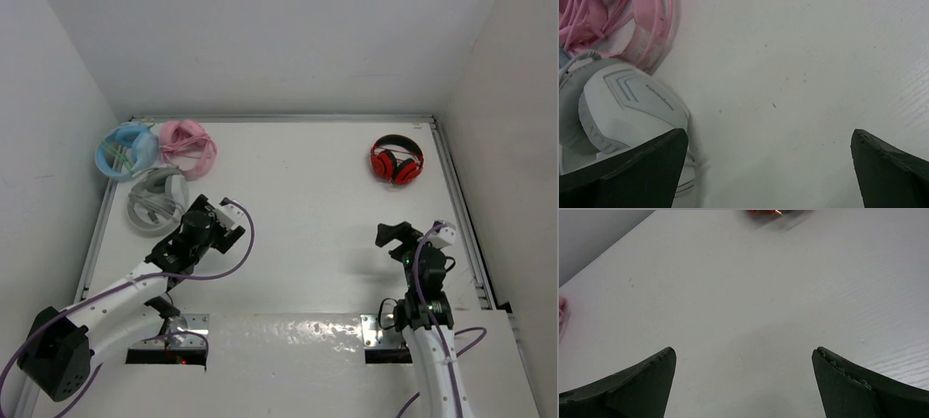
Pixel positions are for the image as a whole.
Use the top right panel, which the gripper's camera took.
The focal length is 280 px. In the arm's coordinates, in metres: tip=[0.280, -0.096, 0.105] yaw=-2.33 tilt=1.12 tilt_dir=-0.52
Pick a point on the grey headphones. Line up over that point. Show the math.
Grey headphones: at (622, 108)
Spot straight below the gripper: (826, 142)
Gap right in the picture ≈ -0.162 m
Gap up in the picture ≈ 0.031 m
Picture right, in the arm's axes = (cos(yaw), sin(yaw)) = (cos(-2.33), sin(-2.33)) = (-0.688, -0.725)
Picture up, in the arm's axes = (-sin(yaw), cos(yaw)) = (0.725, -0.688)
Move = gap right × picture right + gap up × picture up = -0.162 × (-0.688, -0.725) + 0.031 × (0.725, -0.688) = (0.134, 0.096) m
New position = tip + move = (0.280, -0.096) + (0.134, 0.096) = (0.414, 0.000) m
Distance to move = √(0.134² + 0.096²) = 0.165 m
Lined up before moving (within 0.02 m)? 0.165 ≥ 0.02, so no
